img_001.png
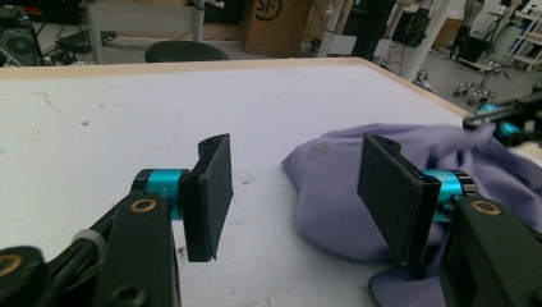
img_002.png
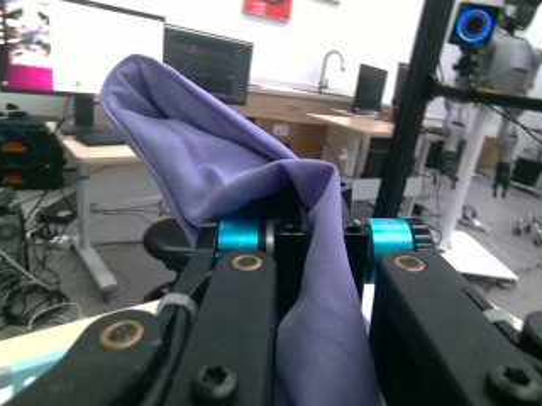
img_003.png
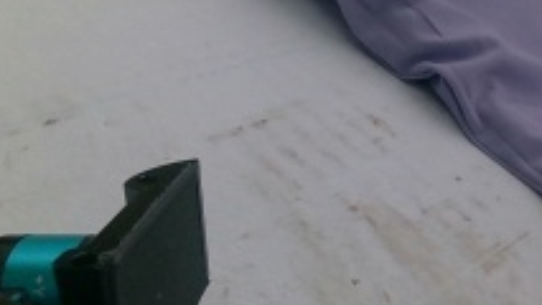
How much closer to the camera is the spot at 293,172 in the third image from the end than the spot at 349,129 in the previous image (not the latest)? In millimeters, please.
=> 2062
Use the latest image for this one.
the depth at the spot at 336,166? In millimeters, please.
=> 206
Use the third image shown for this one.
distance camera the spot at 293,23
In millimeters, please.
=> 290
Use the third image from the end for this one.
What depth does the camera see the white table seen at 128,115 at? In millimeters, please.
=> 262
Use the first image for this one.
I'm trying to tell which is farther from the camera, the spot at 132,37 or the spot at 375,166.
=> spot at 132,37
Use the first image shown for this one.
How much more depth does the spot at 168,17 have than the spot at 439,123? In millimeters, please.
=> 1258
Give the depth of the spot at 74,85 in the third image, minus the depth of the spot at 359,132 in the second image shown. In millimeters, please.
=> -2015
